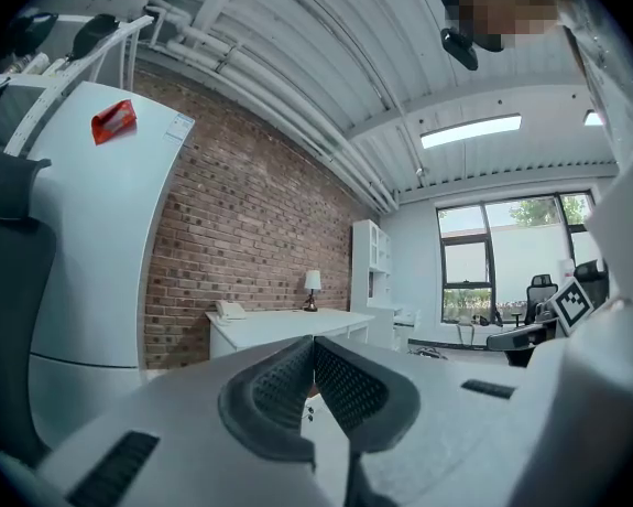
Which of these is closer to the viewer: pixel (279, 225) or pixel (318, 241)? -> pixel (279, 225)
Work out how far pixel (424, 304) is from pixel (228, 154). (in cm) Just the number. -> 332
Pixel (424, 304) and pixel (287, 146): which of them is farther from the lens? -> pixel (424, 304)
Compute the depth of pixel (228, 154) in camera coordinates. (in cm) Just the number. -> 108
